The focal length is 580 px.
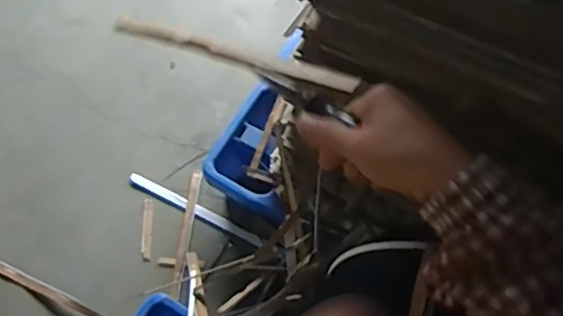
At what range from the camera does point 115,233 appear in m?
1.057

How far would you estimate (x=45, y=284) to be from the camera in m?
1.006

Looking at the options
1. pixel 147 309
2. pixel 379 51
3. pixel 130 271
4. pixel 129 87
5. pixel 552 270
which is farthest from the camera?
pixel 129 87

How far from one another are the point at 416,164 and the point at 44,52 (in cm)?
104.5

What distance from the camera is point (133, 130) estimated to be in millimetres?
1141

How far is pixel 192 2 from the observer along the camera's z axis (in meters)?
1.302

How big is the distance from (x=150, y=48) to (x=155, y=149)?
0.220 m

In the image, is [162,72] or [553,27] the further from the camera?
[162,72]

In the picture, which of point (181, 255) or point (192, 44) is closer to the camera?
point (192, 44)

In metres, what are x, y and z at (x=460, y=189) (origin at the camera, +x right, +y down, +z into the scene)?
(0.099, 0.018, 0.328)

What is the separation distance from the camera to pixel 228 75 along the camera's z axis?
3.977 ft

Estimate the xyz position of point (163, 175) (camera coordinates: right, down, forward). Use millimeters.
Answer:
(-227, 34, 1110)

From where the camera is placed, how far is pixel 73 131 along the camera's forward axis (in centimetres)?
113.4

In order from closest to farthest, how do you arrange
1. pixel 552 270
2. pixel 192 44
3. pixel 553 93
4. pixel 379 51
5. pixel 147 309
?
1. pixel 552 270
2. pixel 192 44
3. pixel 553 93
4. pixel 379 51
5. pixel 147 309

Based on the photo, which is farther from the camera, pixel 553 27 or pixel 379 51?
pixel 379 51

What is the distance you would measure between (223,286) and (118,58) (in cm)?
54.7

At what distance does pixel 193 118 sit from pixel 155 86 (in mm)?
104

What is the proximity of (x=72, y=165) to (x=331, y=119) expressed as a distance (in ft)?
2.755

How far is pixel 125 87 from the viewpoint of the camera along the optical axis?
117.6 cm

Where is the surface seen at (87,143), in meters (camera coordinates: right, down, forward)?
(-0.379, -0.029, 1.129)

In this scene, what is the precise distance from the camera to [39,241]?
41.19 inches

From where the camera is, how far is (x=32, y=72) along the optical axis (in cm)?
117.5

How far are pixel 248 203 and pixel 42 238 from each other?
398 millimetres
